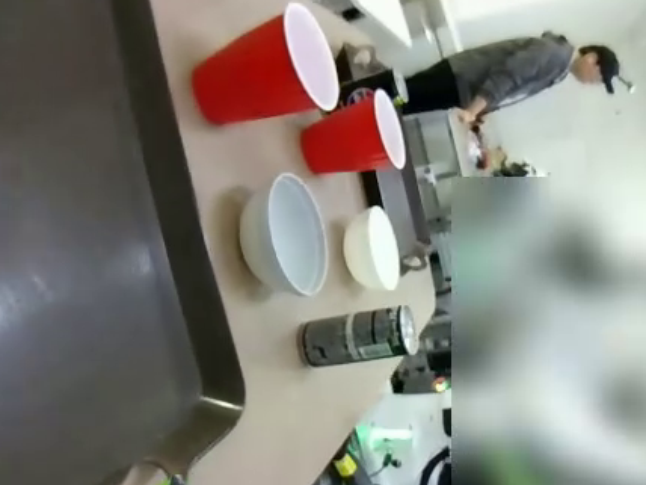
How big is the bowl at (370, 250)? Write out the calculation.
Actual size ≈ 9.6 cm
Edge pixels: (371, 209), (371, 287)
Size in pixels = 287 - 209 = 78 px
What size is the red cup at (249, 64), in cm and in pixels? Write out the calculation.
Actual size ≈ 12.0 cm
Edge pixels: (195, 72), (330, 54)
Size in pixels = √((330 - 195)² + (72 - 54)²) = 136 px
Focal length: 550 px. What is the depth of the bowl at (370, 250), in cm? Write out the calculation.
Distance = focal length × actual size / size in pixels = 550 × 9.6 / 78 = 67.7 cm
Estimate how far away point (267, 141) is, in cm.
56.2
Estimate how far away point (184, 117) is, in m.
0.444
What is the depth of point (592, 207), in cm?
10.7
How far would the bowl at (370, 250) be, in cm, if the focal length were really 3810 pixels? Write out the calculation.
Distance = focal length × actual size / size in pixels = 3810 × 9.6 / 78 = 468.9 cm
